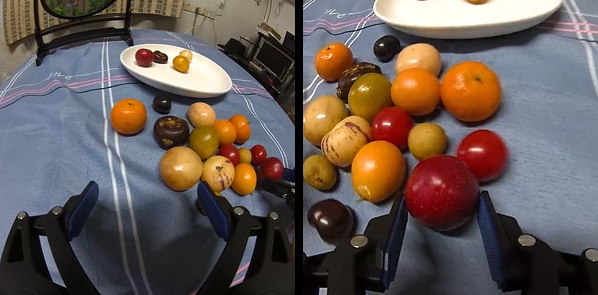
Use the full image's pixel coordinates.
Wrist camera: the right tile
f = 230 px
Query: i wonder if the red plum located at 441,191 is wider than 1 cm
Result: Yes.
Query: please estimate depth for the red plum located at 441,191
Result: 10.0 cm.
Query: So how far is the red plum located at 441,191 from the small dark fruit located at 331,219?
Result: 7.9 cm.
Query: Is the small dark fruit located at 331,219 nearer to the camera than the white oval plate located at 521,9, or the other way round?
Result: The small dark fruit.
